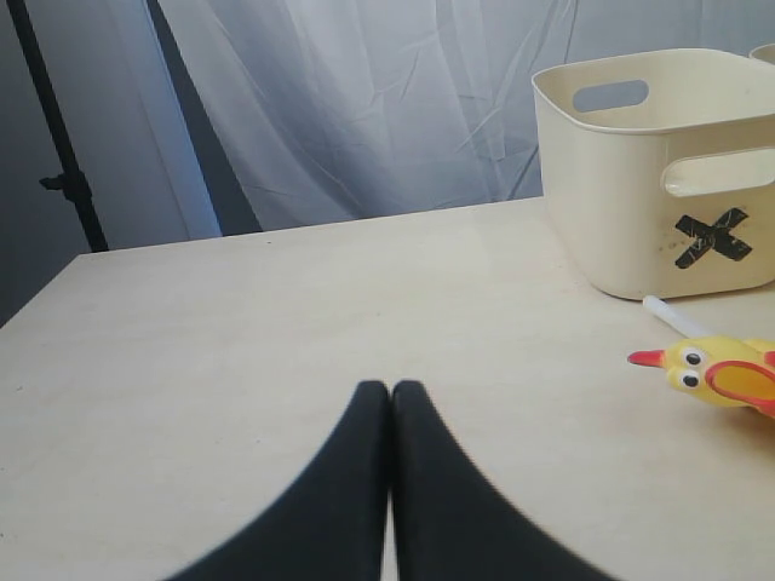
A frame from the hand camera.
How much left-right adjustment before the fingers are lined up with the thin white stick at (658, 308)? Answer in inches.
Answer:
About 8.0 inches to the right.
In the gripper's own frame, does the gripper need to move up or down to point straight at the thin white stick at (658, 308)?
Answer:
Move down.
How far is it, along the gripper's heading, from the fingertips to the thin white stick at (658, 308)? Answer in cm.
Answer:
Still 31.3 centimetres.
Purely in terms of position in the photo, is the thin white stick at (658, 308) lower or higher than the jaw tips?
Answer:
The thin white stick at (658, 308) is higher in the photo.
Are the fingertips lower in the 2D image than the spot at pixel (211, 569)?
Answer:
No.
